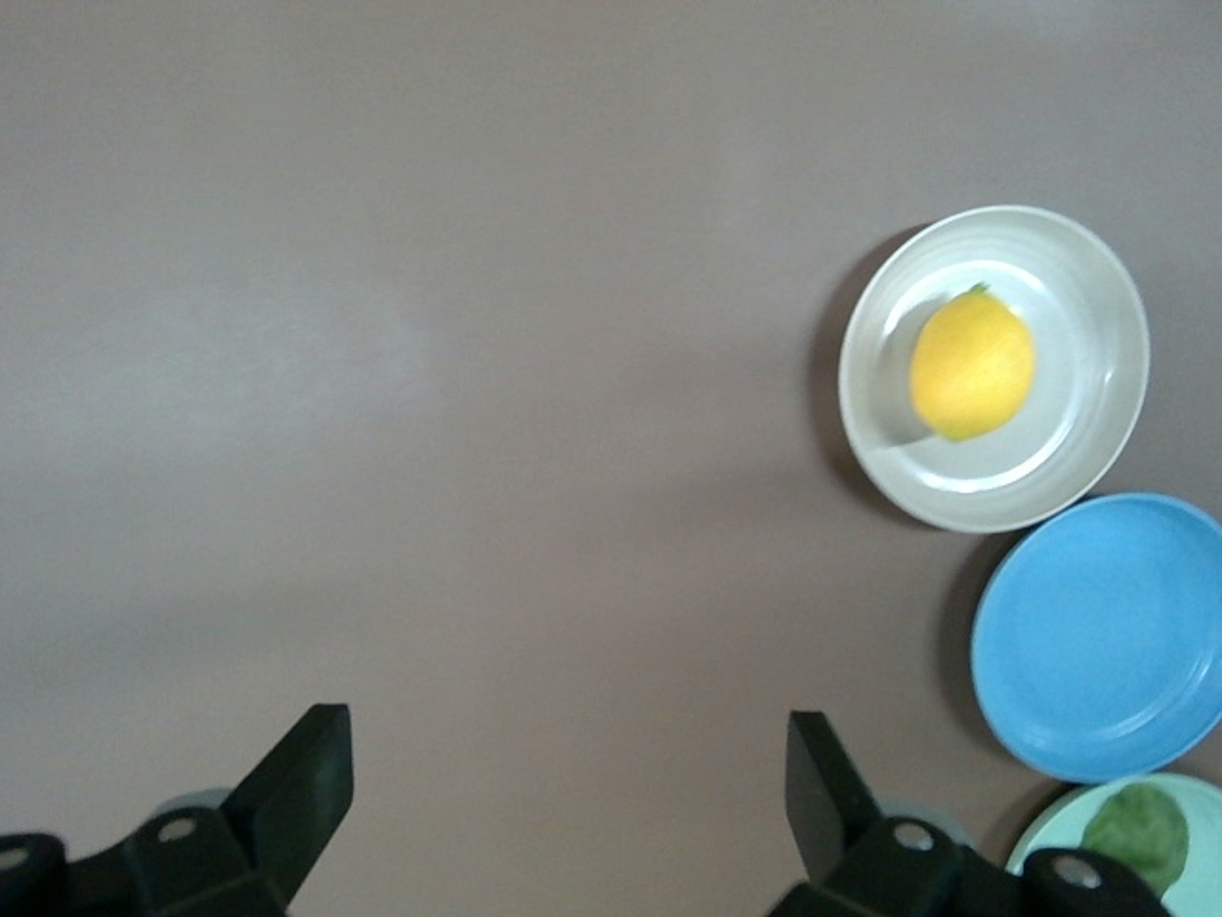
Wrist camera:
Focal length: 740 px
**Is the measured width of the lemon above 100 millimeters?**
No

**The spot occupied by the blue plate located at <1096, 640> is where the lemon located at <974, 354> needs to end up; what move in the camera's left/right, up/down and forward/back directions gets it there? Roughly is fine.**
129 millimeters to the right, 181 millimeters down and 92 millimeters forward

